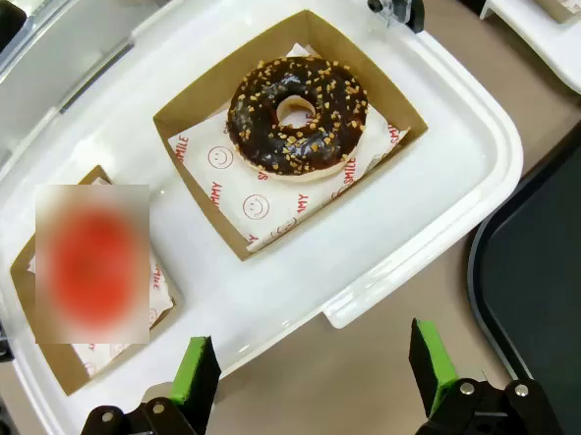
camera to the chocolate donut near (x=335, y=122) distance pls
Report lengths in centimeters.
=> 21.2 centimeters.
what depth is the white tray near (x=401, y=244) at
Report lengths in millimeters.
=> Roughly 226 millimeters from the viewpoint.
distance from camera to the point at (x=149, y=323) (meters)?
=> Maybe 0.239 meters.
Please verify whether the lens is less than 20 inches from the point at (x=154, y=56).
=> yep
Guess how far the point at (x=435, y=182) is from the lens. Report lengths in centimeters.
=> I'd estimate 22.9 centimeters.
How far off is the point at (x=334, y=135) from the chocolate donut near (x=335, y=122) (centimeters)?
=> Straight line: 0.9 centimeters.
